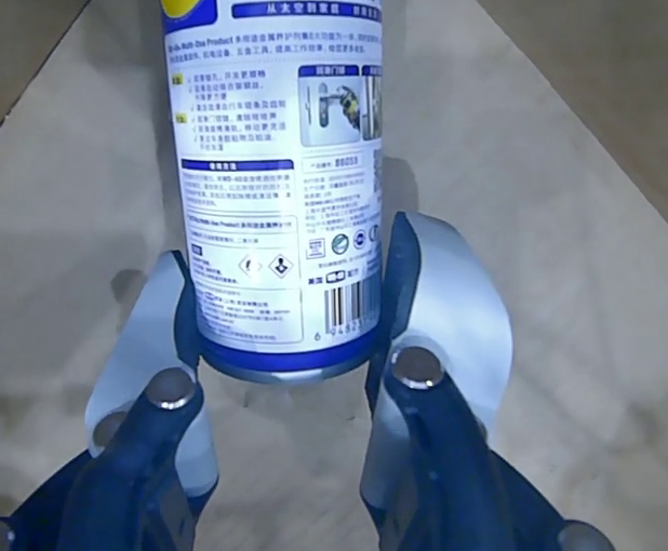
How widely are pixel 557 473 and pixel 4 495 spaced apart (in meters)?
0.211

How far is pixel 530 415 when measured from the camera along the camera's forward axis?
19.1 cm

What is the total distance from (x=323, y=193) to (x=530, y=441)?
13.9 cm

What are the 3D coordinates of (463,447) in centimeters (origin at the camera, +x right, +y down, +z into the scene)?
(1.8, 2.5, 7.8)

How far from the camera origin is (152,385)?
9.0 cm

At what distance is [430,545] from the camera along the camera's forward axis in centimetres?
7.2

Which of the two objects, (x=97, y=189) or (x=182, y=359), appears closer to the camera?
(x=182, y=359)

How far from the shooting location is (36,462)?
200mm

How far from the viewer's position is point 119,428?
85 mm

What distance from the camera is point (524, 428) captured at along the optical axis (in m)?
0.193

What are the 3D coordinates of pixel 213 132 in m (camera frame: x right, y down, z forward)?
(-0.024, -0.027, 0.098)

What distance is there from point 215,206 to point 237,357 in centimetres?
3.1

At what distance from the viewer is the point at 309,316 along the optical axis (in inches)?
4.16

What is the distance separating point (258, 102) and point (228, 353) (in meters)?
0.052

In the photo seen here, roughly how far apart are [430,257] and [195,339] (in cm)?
5.3

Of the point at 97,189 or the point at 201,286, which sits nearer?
the point at 201,286

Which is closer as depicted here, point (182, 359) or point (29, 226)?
point (182, 359)

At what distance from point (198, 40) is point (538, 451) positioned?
0.178 metres

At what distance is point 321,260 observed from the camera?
105 millimetres

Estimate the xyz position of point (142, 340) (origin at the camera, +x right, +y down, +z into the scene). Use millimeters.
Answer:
(-38, 13, 102)

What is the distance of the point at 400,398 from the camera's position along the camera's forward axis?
86 millimetres
